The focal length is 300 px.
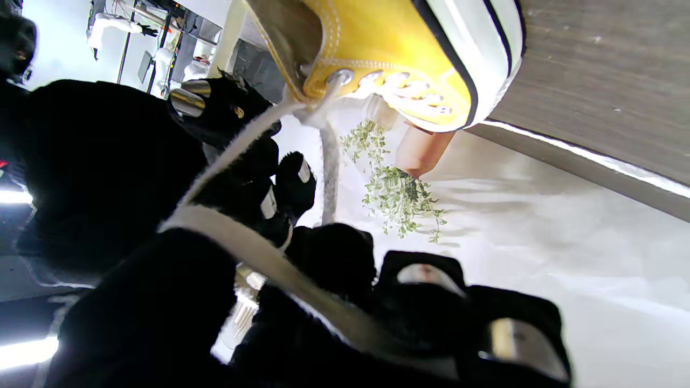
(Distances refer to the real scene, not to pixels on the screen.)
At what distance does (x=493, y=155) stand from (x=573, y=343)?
0.264 m

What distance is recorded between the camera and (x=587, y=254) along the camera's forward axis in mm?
354

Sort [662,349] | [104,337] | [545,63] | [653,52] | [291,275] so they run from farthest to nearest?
[662,349] → [545,63] → [653,52] → [291,275] → [104,337]

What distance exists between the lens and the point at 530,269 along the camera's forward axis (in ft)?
1.297

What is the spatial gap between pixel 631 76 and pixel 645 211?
293mm

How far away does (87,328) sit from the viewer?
5.0 cm

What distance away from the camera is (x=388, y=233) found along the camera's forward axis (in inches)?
21.81

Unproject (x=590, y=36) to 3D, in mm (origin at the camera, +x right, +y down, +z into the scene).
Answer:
(104, -70, 117)

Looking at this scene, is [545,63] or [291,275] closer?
[291,275]

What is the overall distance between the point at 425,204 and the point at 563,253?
202 millimetres

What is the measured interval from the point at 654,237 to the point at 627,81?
295 mm

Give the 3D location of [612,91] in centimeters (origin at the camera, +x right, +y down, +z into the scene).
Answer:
(14.0, -6.0, 14.6)

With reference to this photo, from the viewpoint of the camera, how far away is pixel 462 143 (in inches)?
18.42

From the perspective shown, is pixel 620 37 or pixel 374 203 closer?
pixel 620 37

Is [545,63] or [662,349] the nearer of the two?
[545,63]

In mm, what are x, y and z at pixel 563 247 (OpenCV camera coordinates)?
(291, 48, 371)

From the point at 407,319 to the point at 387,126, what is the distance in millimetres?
534

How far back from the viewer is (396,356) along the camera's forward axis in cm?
6.3

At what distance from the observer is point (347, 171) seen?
628 mm

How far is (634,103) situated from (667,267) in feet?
0.935

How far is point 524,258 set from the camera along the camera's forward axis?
401mm

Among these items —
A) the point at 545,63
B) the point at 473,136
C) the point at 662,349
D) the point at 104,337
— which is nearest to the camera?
the point at 104,337

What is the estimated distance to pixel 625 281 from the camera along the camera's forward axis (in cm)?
33.0
